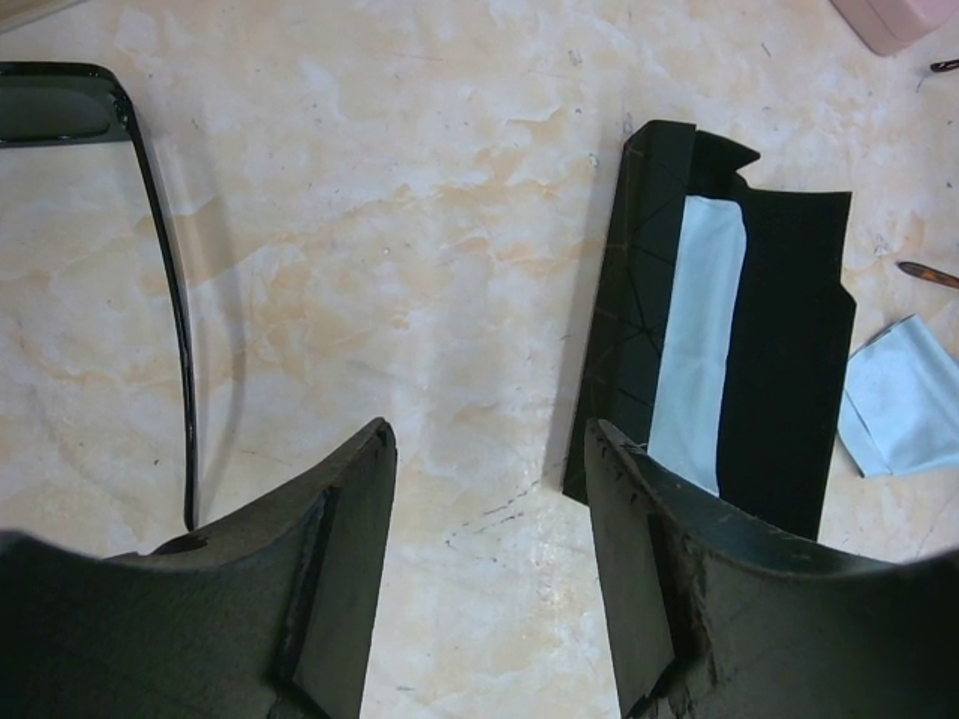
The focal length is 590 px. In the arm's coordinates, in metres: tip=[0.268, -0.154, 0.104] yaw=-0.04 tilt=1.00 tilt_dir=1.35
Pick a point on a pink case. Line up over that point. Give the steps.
Pink case: pixel (887, 26)
Going straight down, the gripper lands at: (432, 430)
Error right in the picture ≈ 0.225 m
Error up in the picture ≈ 0.200 m
Picture right, in the arm's axes = (cos(yaw), sin(yaw)) = (cos(-0.04), sin(-0.04)) = (0.999, -0.040)
Picture up, in the arm's axes = (-sin(yaw), cos(yaw)) = (0.040, 0.999)
Move = error right · picture right + error up · picture up = 0.225 · (0.999, -0.040) + 0.200 · (0.040, 0.999) = (0.233, 0.191) m
New position = tip + move = (0.268, -0.154) + (0.233, 0.191) = (0.501, 0.037) m
Distance to move = √(0.233² + 0.191²) = 0.301 m
Lined up to begin with (within 0.02 m)? 0.301 ≥ 0.02, so no
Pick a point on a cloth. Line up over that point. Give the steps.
Cloth: pixel (901, 396)
Going straight down, the gripper lands at: (432, 430)
Error right in the picture ≈ 0.240 m
Error up in the picture ≈ 0.016 m
Picture right, in the arm's axes = (cos(yaw), sin(yaw)) = (cos(-0.04), sin(-0.04)) = (0.999, -0.040)
Picture up, in the arm's axes = (-sin(yaw), cos(yaw)) = (0.040, 0.999)
Move = error right · picture right + error up · picture up = 0.240 · (0.999, -0.040) + 0.016 · (0.040, 0.999) = (0.240, 0.006) m
New position = tip + move = (0.268, -0.154) + (0.240, 0.006) = (0.508, -0.148) m
Distance to move = √(0.240² + 0.006²) = 0.240 m
Lined up to begin with (within 0.02 m)? 0.240 ≥ 0.02, so no
